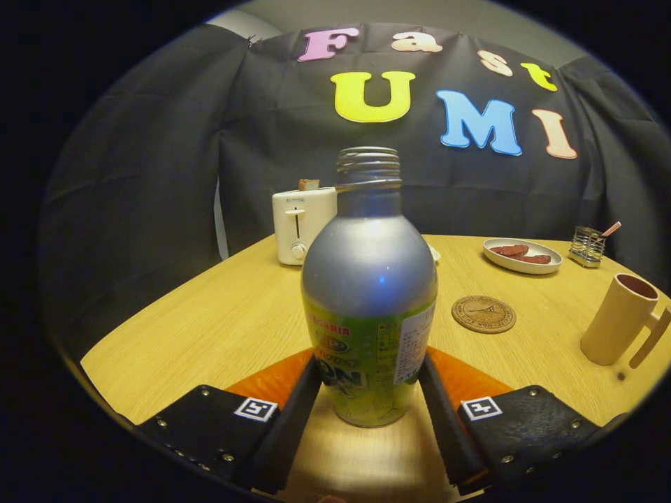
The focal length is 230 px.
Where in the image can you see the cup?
(616, 318)

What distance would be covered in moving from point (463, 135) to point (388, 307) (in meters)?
0.806

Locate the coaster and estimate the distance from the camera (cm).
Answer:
(484, 314), 22.9 cm

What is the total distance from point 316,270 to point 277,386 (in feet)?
0.233

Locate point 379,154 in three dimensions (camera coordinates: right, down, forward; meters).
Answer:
(0.016, -0.045, 0.083)

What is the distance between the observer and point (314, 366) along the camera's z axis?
118mm

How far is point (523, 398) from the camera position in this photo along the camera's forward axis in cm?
4.7

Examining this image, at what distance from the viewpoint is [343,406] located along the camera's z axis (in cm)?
11.1

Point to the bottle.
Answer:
(368,293)

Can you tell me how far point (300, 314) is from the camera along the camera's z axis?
27.7 centimetres

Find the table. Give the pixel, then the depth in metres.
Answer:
[197,321], 0.261 metres

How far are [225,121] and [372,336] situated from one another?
3.241 ft

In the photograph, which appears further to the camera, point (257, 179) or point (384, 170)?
point (257, 179)

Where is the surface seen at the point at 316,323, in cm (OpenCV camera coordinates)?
(-0.9, 3.5, 9.3)

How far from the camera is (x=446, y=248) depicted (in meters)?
0.498

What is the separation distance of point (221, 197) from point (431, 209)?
0.759 metres

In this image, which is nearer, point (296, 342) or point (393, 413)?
point (393, 413)

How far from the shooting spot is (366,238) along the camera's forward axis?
0.085m

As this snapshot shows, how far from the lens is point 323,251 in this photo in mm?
90

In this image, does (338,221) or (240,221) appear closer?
(338,221)

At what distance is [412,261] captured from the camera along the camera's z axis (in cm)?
8.3
